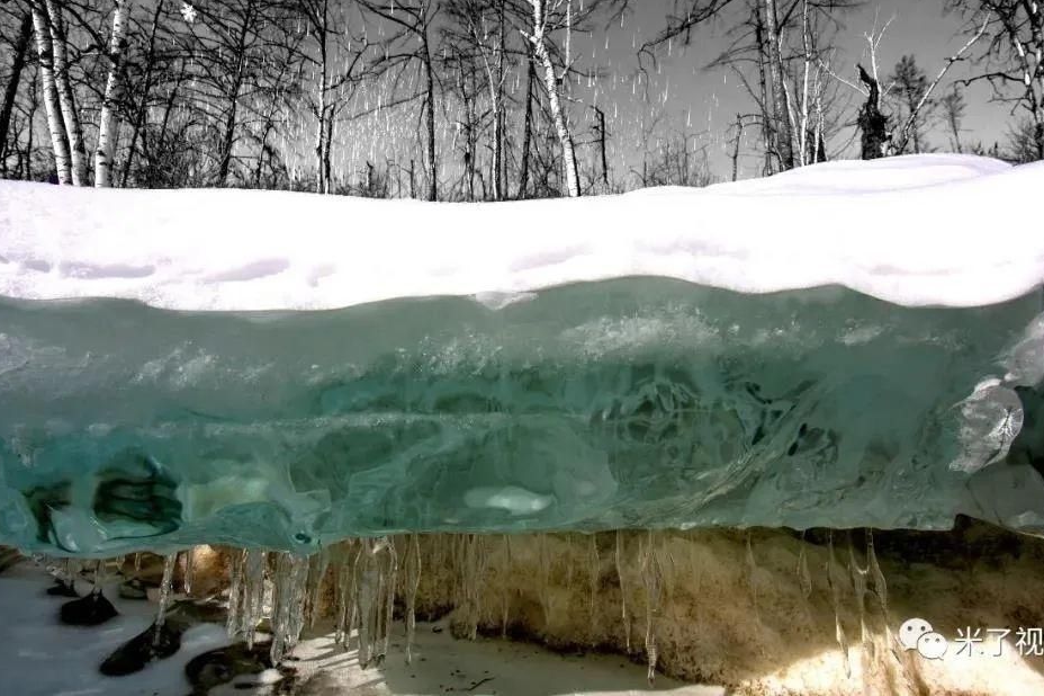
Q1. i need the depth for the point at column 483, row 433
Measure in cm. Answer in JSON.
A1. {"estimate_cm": 96}

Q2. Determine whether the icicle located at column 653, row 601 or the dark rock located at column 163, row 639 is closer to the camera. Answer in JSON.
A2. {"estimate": "icicle"}

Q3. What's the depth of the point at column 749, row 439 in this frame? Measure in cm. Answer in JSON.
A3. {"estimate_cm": 98}

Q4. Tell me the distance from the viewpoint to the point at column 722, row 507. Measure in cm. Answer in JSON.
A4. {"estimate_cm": 103}

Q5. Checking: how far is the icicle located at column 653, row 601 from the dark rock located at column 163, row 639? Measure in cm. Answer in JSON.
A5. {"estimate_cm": 108}

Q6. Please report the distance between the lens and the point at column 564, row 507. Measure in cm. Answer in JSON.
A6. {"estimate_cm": 98}

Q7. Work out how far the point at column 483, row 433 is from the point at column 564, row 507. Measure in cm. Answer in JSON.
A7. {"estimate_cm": 15}

